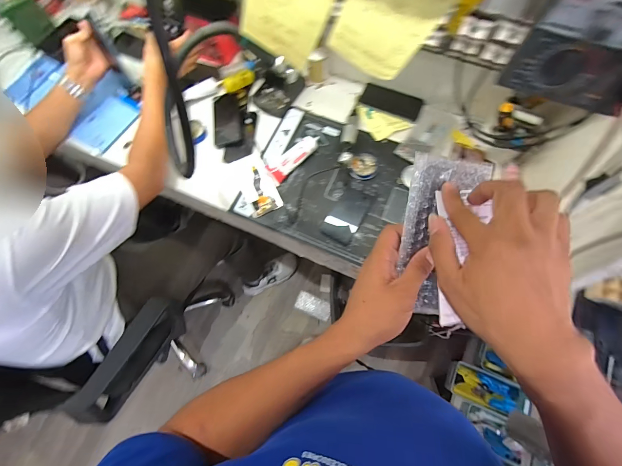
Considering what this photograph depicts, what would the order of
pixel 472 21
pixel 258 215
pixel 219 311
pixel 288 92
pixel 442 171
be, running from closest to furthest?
pixel 442 171, pixel 472 21, pixel 258 215, pixel 288 92, pixel 219 311

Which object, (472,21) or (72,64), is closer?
(472,21)

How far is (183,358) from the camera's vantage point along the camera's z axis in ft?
4.07

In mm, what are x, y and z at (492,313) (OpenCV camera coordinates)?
(146, 65, 238)

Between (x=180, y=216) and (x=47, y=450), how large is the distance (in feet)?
3.49

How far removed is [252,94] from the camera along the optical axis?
789mm

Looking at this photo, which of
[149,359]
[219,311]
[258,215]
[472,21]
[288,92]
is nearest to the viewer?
[472,21]

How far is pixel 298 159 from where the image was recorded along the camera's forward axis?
71.0 centimetres

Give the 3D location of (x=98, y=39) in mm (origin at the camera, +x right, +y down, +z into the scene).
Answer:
(-513, -467, 718)

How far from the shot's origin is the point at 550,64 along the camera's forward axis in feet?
0.92

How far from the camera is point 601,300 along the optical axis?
0.74 metres

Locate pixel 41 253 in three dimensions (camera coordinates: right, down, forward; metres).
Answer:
(-0.433, 0.033, 0.479)

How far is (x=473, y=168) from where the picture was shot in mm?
316

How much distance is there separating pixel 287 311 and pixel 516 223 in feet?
4.17

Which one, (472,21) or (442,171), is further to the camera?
(472,21)

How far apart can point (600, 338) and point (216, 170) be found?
3.443ft

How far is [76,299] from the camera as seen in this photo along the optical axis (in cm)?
65.0

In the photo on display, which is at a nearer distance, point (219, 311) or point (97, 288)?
point (97, 288)

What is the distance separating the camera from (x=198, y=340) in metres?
1.35

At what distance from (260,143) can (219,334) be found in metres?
0.98

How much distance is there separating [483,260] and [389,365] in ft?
3.98

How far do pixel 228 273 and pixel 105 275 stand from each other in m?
0.68

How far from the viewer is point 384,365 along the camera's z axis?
130.9 cm
